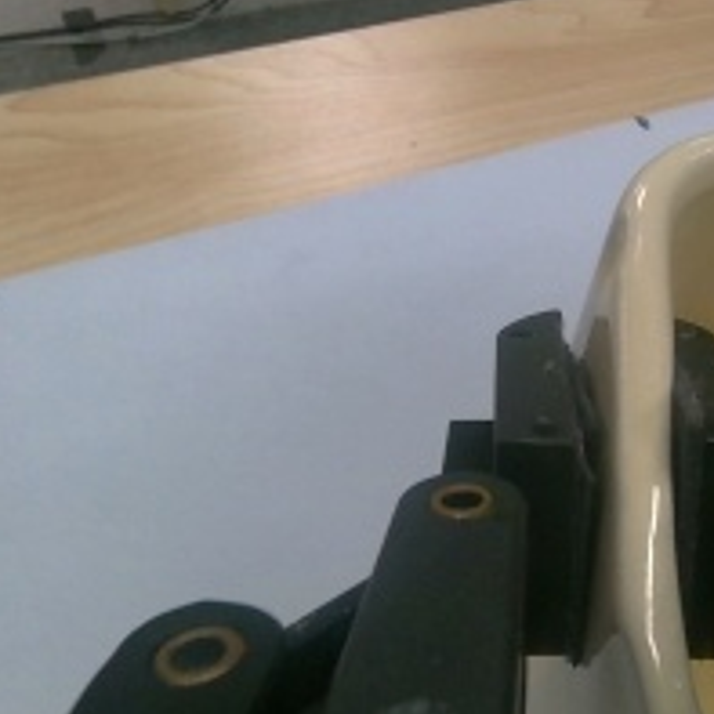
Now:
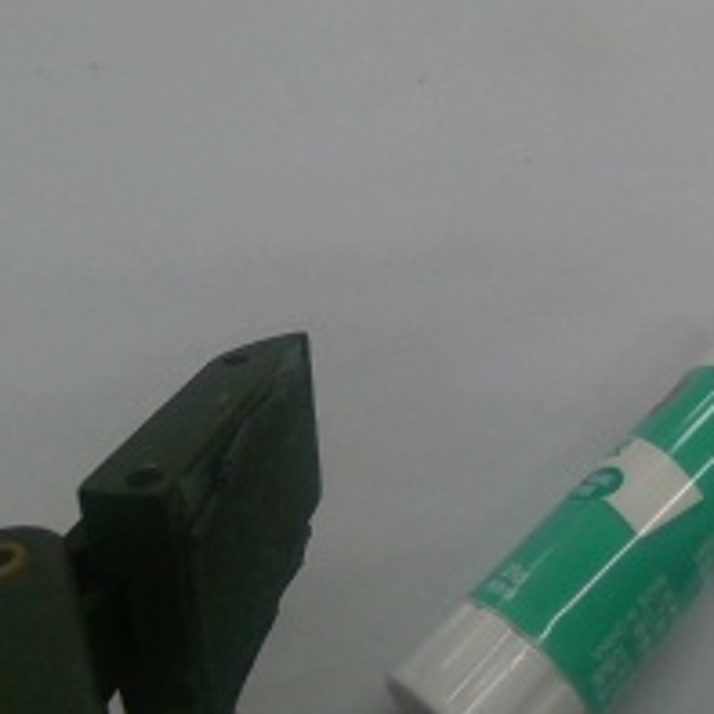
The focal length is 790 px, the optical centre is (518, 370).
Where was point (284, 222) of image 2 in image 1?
out of view
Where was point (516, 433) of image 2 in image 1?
out of view
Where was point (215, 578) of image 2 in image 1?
on the gripper
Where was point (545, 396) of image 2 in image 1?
out of view
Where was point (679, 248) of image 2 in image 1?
out of view
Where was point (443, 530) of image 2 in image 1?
out of view
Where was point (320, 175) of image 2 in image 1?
out of view
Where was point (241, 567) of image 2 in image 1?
on the gripper
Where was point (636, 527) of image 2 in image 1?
out of view
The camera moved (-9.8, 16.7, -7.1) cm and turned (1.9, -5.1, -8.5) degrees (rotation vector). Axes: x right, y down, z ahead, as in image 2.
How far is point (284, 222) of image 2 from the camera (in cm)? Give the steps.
In image 1: out of view, so can't triangulate
Estimated depth ≈ 17.0 cm
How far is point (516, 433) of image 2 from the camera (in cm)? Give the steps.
In image 1: out of view, so can't triangulate
Estimated depth ≈ 14.8 cm
